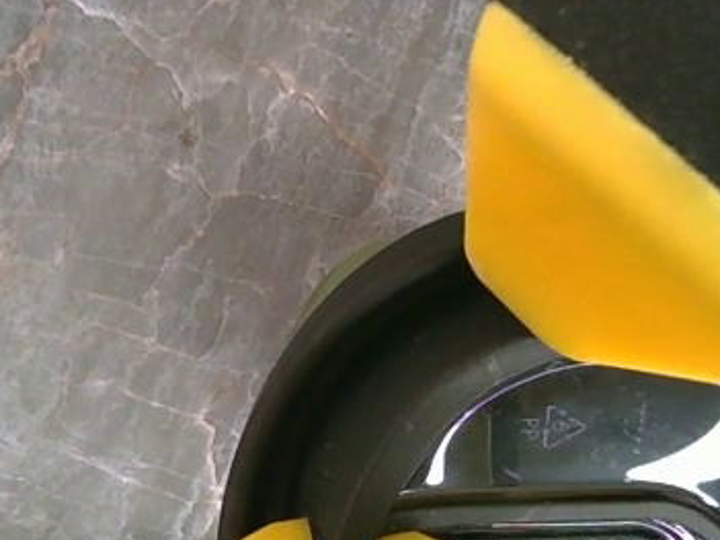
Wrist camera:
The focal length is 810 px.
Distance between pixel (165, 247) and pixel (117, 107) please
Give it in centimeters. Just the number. 3.6
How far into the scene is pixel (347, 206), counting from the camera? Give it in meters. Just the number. 0.204
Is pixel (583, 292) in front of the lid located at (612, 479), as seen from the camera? Yes.
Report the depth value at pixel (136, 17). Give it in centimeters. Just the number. 19.2
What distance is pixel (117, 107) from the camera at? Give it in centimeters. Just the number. 19.4
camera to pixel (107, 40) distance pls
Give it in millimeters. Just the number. 192
